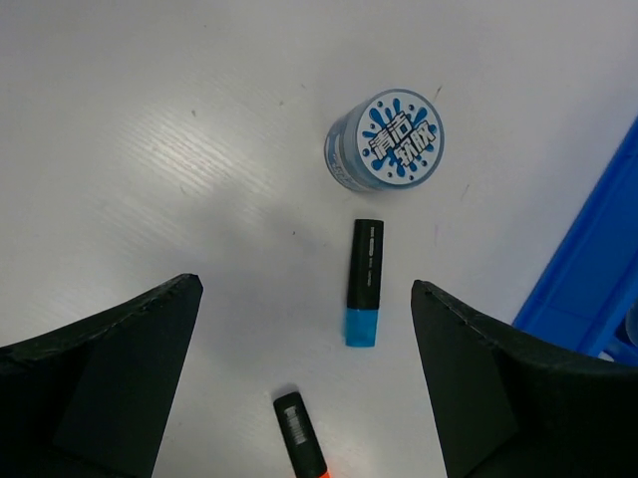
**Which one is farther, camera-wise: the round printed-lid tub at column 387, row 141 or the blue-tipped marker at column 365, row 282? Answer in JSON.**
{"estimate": "blue-tipped marker"}

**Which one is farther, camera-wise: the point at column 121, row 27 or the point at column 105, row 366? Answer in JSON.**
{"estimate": "point at column 121, row 27"}

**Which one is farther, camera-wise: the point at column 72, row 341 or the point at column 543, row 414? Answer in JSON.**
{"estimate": "point at column 72, row 341"}

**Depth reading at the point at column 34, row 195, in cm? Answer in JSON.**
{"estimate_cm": 26.4}

